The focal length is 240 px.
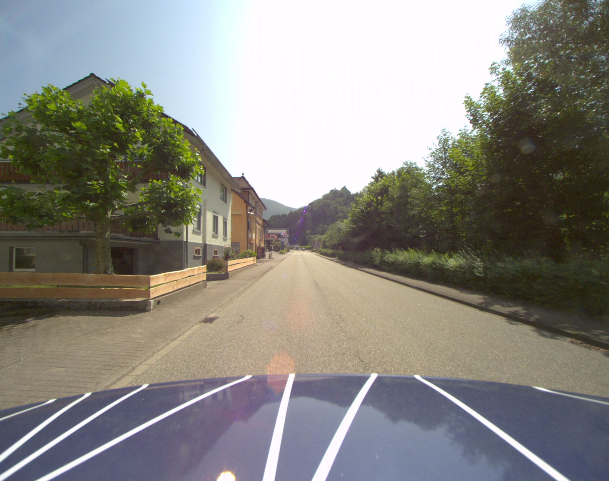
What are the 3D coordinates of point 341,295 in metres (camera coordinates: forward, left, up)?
(8.67, -1.28, -1.98)

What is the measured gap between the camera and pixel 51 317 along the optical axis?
5.05 meters

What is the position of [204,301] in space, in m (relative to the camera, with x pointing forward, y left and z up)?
(7.59, 3.22, -1.95)

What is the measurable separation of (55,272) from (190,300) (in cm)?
573

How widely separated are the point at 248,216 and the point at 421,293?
2252 cm

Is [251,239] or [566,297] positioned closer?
[566,297]

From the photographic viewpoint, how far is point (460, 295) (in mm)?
8910

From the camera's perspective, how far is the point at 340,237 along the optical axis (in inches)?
1578

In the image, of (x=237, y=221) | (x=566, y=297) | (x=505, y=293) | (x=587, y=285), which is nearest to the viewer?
(x=587, y=285)

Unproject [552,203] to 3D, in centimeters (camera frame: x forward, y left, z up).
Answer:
(1019, -968, 142)

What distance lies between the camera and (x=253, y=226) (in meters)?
29.9

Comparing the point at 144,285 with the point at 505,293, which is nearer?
the point at 144,285

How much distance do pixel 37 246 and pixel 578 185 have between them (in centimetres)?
1869

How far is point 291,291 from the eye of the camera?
9.80m

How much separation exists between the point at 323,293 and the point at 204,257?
31.6 feet

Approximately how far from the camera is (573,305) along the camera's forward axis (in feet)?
19.4

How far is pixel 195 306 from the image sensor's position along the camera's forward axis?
270 inches

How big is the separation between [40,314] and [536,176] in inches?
683

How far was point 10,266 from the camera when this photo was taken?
8.52 meters

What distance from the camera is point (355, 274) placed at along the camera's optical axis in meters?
16.8

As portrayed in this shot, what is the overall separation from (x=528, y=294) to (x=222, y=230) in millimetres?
17696

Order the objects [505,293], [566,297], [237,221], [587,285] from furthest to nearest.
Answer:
[237,221], [505,293], [566,297], [587,285]

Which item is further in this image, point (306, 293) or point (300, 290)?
point (300, 290)
